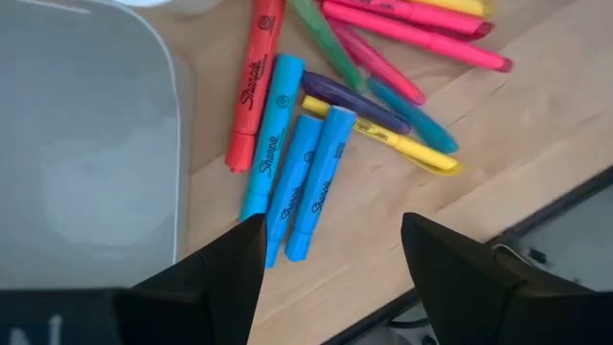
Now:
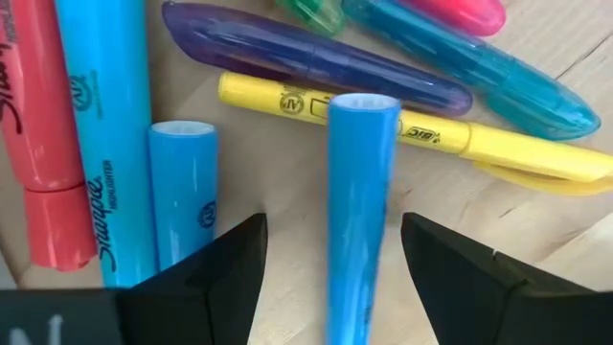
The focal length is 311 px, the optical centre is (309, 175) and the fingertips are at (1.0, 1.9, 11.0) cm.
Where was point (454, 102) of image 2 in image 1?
[403, 128]
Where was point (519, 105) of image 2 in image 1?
[428, 134]
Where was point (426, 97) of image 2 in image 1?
[392, 124]
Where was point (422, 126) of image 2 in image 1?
[382, 132]
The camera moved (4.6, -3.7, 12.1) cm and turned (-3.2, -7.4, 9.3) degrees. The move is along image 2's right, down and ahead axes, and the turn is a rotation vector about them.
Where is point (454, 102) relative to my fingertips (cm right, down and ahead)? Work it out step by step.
In image 1: (403, 128)
Lens distortion: small
With the camera's turn undone = (403, 128) rotated by (3.2, 7.4, -9.3) degrees = (439, 88)
Shift in x = 439 − 454 = -15 px
Pixels from centre = 439 − 309 = 130 px
Depth = (focal length × move right − pixels from centre × move ahead) / shift = (311 × 4.6 − 130 × 12.1) / (-15) = (1430.6 − 1573) / (-15) = -142.4 / (-15) = 9.5 cm
Right of the camera = (x − centre x) × depth / focal length = (454 − 309) × 9.5 / 311 = 4.4 cm
Down from the camera = (y − centre y) × depth / focal length = (102 − 175) × 9.5 / 311 = -2.2 cm
Offset = (right, down, depth) − fingertips = (4.4, -2.2, 9.5) − (1.0, 1.9, 11.0) = (3.4, -4.1, -1.5) cm
Between the fingers? no
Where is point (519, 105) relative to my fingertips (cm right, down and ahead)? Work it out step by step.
In image 1: (428, 134)
Lens distortion: small
With the camera's turn undone = (428, 134) rotated by (3.2, 7.4, -9.3) degrees = (468, 90)
Shift in x = 468 − 519 = -51 px
Pixels from centre = 468 − 309 = 159 px
Depth = (focal length × move right − pixels from centre × move ahead) / shift = (311 × 4.6 − 159 × 12.1) / (-51) = (1430.6 − 1923.9) / (-51) = -493.3 / (-51) = 9.7 cm
Right of the camera = (x − centre x) × depth / focal length = (519 − 309) × 9.7 / 311 = 6.5 cm
Down from the camera = (y − centre y) × depth / focal length = (105 − 175) × 9.7 / 311 = -2.2 cm
Offset = (right, down, depth) − fingertips = (6.5, -2.2, 9.7) − (1.0, 1.9, 11.0) = (5.5, -4.1, -1.3) cm
Between the fingers? no
